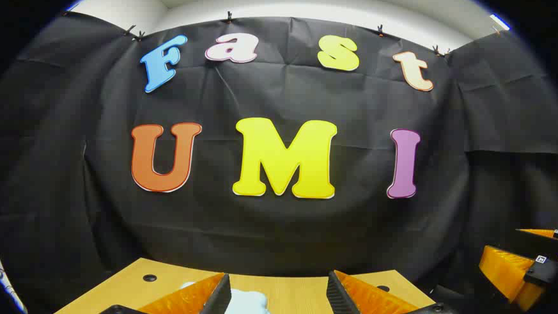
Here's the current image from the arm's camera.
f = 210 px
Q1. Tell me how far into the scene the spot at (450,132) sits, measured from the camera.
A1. 26.2 inches

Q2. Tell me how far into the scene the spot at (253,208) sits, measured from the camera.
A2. 25.0 inches

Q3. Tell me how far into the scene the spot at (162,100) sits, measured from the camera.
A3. 27.8 inches

